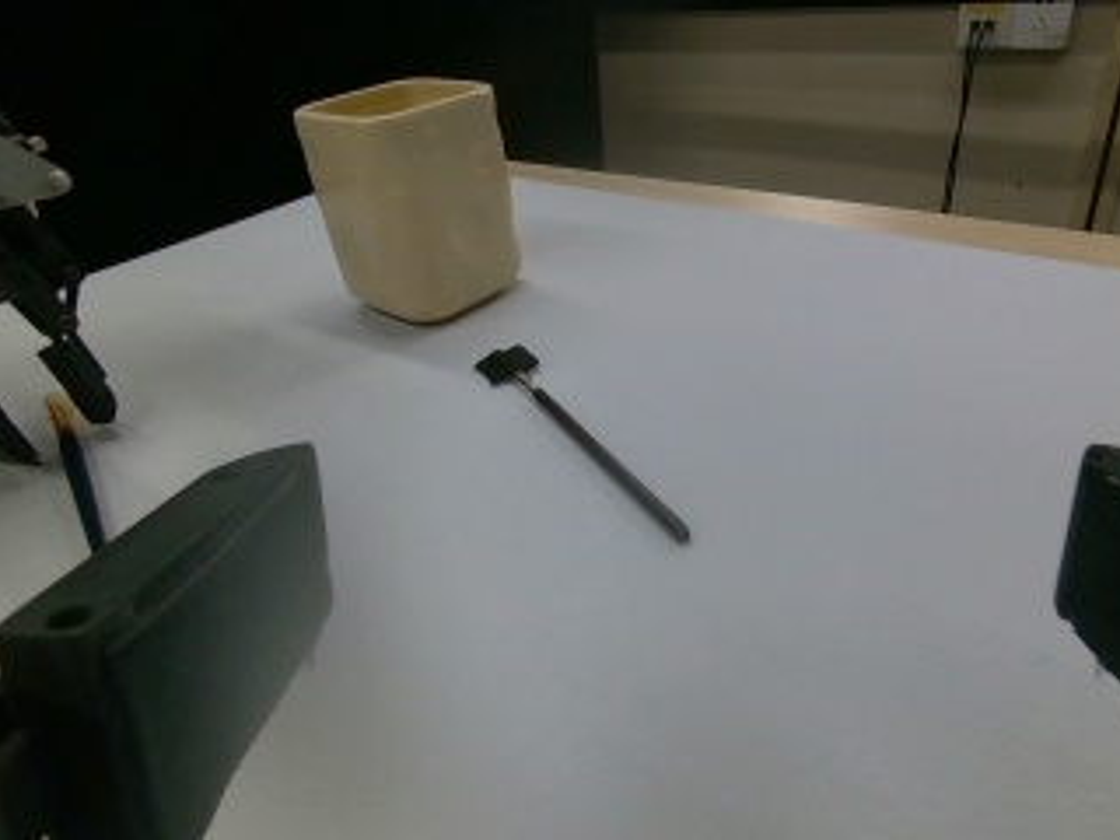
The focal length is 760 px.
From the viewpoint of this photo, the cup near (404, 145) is 357 millimetres away.
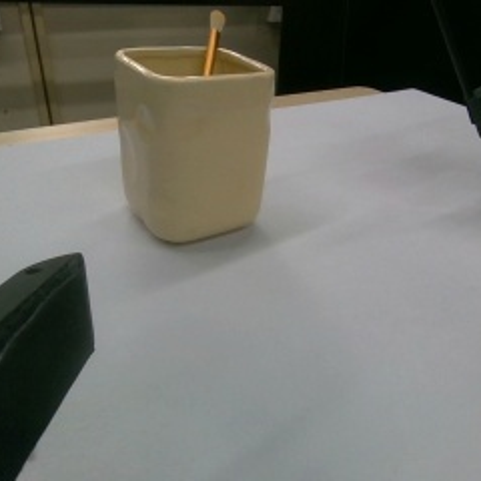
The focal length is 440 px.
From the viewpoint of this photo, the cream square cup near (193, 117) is 241 millimetres away.
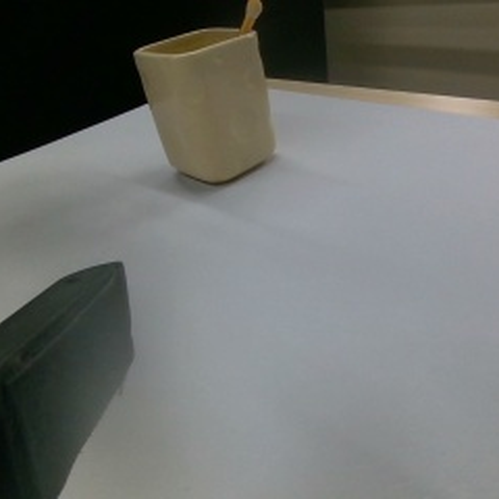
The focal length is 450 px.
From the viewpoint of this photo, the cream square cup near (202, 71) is 334 millimetres away.
